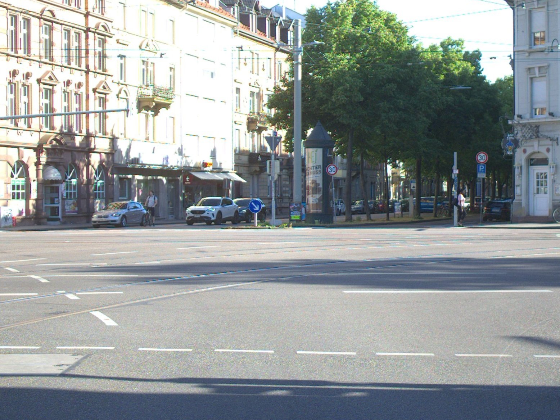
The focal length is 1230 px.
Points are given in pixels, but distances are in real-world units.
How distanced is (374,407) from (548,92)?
5224cm

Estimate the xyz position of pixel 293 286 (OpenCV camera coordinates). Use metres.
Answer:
(0.20, 1.09, 17.67)

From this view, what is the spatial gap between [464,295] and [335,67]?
2019 inches

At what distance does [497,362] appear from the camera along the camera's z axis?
10481mm

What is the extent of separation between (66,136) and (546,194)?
26.9 meters

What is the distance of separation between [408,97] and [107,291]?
53.3 m

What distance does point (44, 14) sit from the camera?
6729 centimetres

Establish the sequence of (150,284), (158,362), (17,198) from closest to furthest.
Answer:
(158,362)
(150,284)
(17,198)

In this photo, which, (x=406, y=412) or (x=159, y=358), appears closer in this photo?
(x=406, y=412)

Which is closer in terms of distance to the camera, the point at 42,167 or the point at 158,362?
the point at 158,362

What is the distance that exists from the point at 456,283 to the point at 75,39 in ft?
182

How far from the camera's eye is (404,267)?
21.9 metres

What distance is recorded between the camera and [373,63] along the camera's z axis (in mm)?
69640

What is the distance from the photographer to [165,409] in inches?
324

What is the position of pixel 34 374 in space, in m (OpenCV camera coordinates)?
(-1.86, 1.24, 9.39)

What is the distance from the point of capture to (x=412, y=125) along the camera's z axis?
2736 inches

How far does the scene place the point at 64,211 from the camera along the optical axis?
230ft

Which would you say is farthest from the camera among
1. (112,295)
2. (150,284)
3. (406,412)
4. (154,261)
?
(154,261)

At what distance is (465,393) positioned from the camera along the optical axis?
29.8 feet

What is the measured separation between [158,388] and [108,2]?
67.7 meters

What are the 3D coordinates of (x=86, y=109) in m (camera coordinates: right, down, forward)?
(-11.33, -5.87, 72.52)

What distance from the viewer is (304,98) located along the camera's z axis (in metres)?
68.2

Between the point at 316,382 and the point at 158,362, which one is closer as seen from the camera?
the point at 316,382
